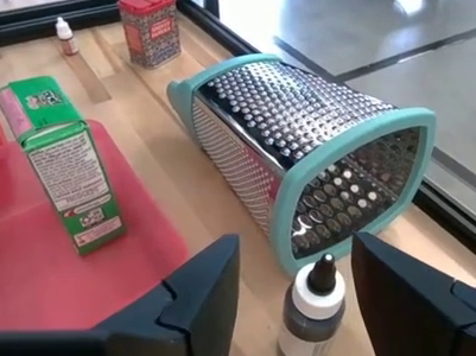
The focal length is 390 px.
(1) Tell me the sideways distance I'd have to cover to line up with the perforated shiny metal grater.
(A) left by 2.1 centimetres
(B) right by 2.1 centimetres
Solution: B
(2) In the gripper's frame, what is the left/right and up/down move toward the small bottle seen at <315, 304>?
(A) right by 1.4 centimetres, up by 7.0 centimetres
(B) right by 1.4 centimetres, down by 7.0 centimetres
Solution: B
(3) How far ahead of the fingertips is the perforated shiny metal grater, measured along the gripper's pointing direction?
(A) 13.7 centimetres
(B) 25.1 centimetres
Solution: A
(4) please estimate depth for the small bottle seen at <315, 304>
(A) 84.8 centimetres
(B) 19.8 centimetres
(C) 52.2 centimetres
(D) 32.2 centimetres
Solution: B
